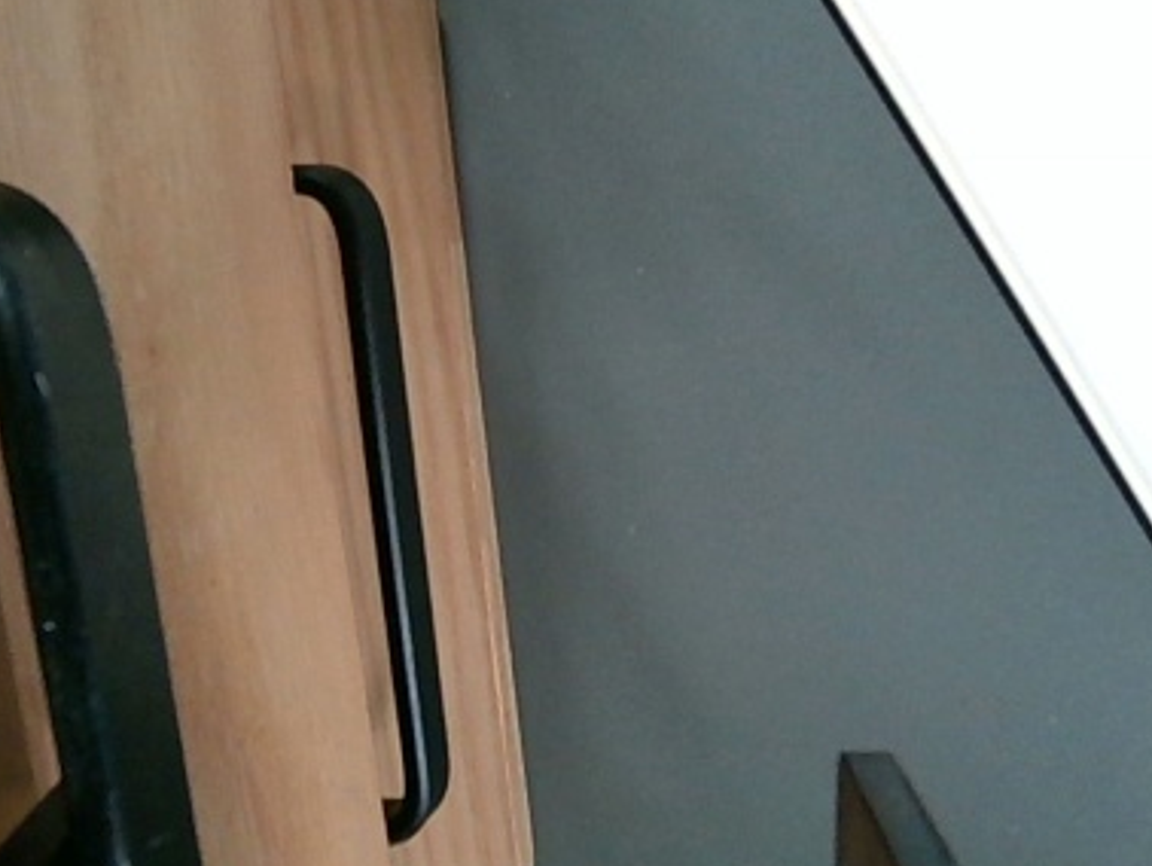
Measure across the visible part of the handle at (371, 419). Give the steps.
Physical span ≈ 15.8 cm
Edge pixels: (335, 169), (429, 818)
Span in pixels = √((429 - 335)² + (818 - 169)²) = 656 px
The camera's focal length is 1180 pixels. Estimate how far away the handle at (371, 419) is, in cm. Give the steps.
Distance = focal length · physical span / span in pixels = 1180 · 15.8 / 656 = 28.4 cm
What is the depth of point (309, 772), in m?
0.223
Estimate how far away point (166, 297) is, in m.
0.203
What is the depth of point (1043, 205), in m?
0.334
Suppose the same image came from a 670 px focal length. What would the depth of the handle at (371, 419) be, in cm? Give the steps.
Distance = focal length · physical span / span in pixels = 670 · 15.8 / 656 = 16.1 cm
